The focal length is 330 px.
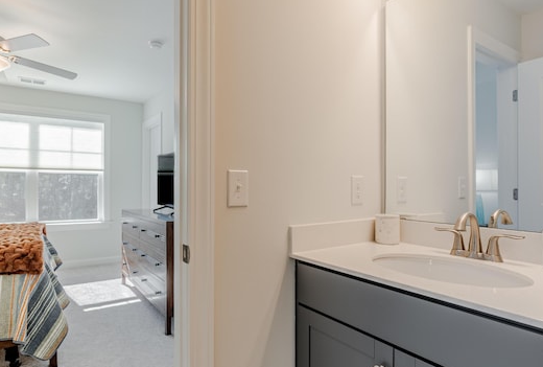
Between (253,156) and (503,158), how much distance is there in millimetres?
933

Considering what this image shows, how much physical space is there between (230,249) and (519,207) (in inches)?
40.7

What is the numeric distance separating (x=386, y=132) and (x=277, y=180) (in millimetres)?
708

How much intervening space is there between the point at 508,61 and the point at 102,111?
486 centimetres

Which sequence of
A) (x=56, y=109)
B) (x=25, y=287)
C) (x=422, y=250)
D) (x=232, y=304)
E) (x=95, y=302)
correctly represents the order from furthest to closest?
(x=56, y=109) → (x=95, y=302) → (x=25, y=287) → (x=422, y=250) → (x=232, y=304)

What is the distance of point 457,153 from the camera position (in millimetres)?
1452

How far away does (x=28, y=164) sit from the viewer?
425 cm

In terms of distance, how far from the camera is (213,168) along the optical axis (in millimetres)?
1053

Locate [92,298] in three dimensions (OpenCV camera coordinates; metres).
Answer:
(-1.84, 1.18, 3.24)

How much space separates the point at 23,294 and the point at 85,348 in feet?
2.01

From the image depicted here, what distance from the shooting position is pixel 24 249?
1971 mm

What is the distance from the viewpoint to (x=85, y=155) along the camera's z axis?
469cm

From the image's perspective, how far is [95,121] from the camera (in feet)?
15.5

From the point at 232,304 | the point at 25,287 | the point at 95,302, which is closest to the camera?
the point at 232,304

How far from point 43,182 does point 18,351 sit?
2.97 meters

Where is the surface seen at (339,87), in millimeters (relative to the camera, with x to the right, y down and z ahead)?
(290, -412, 1478)

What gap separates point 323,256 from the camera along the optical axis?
4.12 ft

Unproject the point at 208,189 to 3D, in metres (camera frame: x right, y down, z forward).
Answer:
(-0.20, 0.02, 1.04)

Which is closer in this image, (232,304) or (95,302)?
(232,304)

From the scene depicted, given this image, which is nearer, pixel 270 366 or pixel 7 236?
pixel 270 366

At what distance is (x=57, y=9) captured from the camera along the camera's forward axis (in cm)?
246

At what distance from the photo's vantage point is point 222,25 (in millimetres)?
1111

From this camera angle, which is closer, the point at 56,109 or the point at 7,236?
the point at 7,236
